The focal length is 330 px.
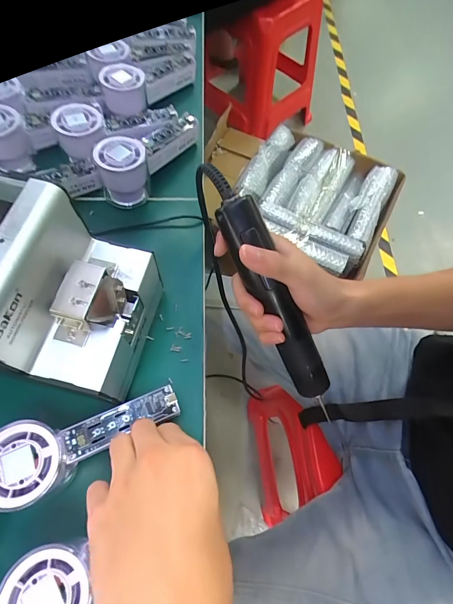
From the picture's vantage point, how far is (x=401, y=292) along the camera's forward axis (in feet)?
1.047

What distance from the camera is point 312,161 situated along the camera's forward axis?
2.975 ft

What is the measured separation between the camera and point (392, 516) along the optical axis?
0.394 metres

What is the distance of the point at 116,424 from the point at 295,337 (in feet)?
0.550

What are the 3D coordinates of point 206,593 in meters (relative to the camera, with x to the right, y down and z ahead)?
(-0.009, 0.130, 0.149)

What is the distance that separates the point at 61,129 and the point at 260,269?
11.55 inches

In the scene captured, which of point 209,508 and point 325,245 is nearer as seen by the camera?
point 209,508

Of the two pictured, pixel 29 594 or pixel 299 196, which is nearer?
pixel 29 594

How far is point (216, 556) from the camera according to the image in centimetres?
16.5

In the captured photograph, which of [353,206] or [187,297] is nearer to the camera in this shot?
[187,297]

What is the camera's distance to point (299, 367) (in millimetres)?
305

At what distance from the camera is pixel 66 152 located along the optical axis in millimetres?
400

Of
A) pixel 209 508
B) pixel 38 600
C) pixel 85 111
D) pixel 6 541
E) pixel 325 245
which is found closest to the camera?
pixel 209 508

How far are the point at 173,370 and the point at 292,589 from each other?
1.007 feet

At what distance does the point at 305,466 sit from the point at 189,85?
0.653m

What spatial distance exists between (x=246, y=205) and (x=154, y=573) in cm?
23.7

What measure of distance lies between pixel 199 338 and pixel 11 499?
0.628 ft

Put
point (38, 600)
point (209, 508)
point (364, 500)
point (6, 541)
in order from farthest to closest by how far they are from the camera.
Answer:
point (364, 500) > point (6, 541) > point (38, 600) > point (209, 508)

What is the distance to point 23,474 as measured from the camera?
0.773 ft

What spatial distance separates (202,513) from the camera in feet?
0.583

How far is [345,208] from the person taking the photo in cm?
86.2

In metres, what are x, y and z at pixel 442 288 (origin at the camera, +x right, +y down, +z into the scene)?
(0.217, -0.014, 0.334)

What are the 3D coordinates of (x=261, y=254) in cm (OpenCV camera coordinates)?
(2.7, -3.6, 25.4)
